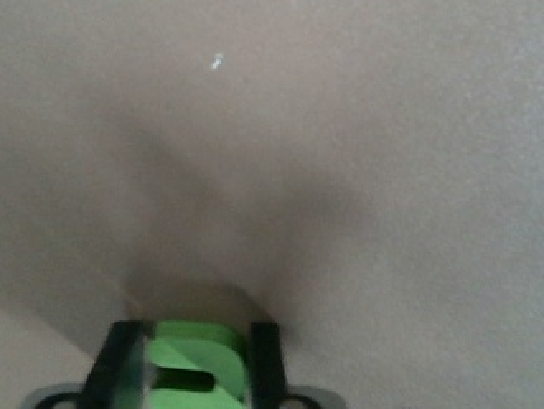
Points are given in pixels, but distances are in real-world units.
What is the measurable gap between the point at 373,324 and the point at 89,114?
83 millimetres

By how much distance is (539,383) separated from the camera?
0.528ft

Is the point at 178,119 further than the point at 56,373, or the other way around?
the point at 56,373

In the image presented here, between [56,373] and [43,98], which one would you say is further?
[56,373]

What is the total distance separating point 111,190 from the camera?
0.150 metres

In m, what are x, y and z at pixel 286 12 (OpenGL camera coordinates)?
(0.003, 0.041, -0.133)

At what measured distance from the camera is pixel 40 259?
15.8 centimetres

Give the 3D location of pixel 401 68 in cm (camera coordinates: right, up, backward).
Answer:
(2.7, 2.9, -13.6)

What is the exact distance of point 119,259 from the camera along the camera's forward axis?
0.156 metres

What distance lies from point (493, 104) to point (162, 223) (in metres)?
0.079

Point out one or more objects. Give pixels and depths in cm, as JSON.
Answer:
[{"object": "green letter", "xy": [195, 375], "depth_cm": 16.2}]

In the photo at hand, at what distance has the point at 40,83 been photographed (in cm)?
14.1

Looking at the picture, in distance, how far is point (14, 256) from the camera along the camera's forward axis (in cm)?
15.8

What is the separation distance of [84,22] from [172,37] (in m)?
0.020

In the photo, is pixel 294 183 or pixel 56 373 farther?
pixel 56 373

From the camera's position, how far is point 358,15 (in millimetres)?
132

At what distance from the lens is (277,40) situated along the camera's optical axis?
135 mm

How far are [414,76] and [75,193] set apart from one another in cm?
8.2
